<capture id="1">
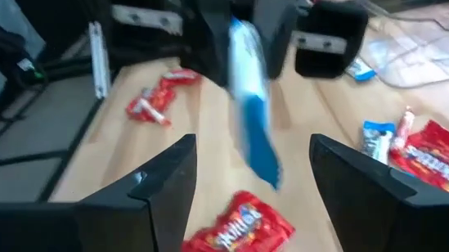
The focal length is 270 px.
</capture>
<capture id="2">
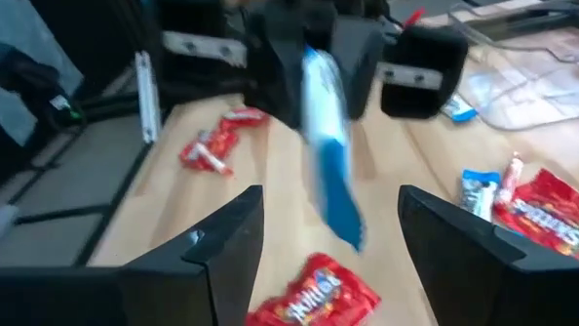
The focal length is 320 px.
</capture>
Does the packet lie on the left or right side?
right
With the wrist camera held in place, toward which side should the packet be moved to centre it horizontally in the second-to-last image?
left
